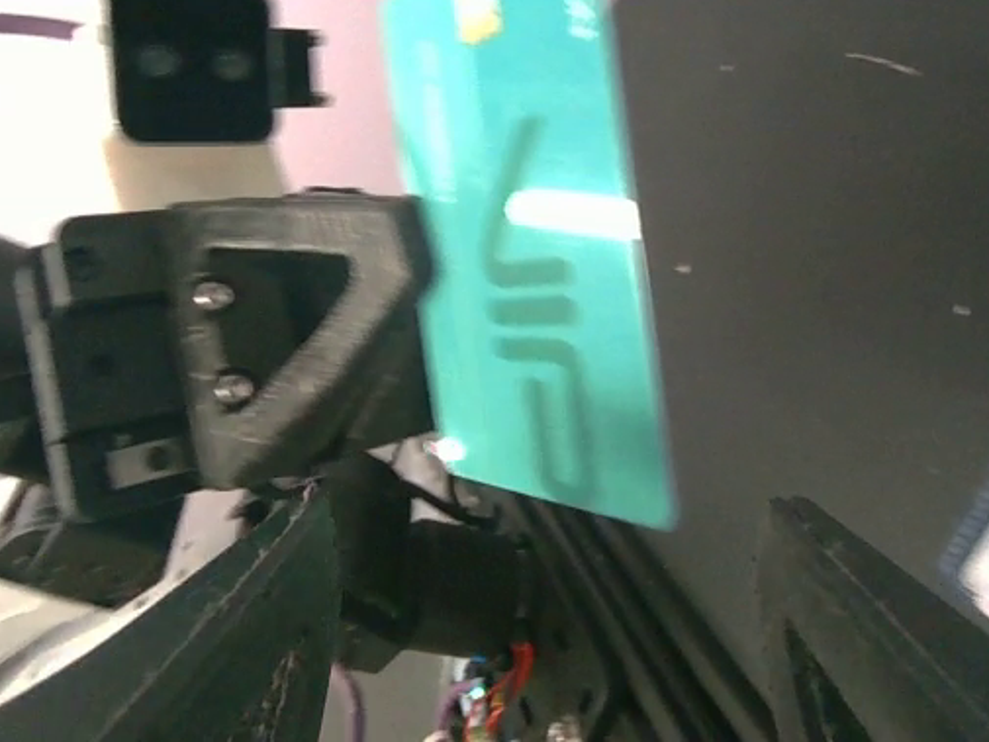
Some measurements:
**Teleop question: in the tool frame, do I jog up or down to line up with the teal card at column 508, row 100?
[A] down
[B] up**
B

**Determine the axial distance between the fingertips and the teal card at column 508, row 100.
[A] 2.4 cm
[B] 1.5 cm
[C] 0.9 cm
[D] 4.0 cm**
D

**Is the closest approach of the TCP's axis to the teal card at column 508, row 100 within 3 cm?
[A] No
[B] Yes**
A

